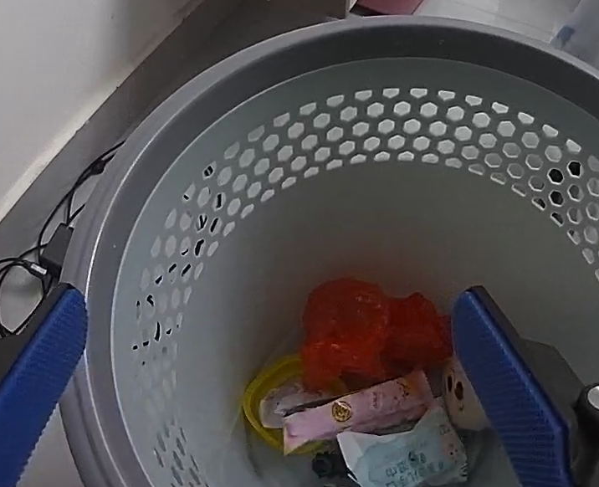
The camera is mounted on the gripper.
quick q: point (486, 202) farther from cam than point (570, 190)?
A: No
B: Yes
B
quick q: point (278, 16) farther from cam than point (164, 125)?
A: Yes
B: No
A
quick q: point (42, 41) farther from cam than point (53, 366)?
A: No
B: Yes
B
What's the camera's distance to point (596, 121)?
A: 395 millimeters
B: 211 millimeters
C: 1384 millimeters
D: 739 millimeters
B
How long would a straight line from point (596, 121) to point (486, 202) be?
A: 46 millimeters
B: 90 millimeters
B
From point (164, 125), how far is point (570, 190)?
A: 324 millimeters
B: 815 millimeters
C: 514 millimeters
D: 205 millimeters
D
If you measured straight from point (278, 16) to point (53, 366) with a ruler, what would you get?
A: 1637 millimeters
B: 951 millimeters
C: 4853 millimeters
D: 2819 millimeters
B
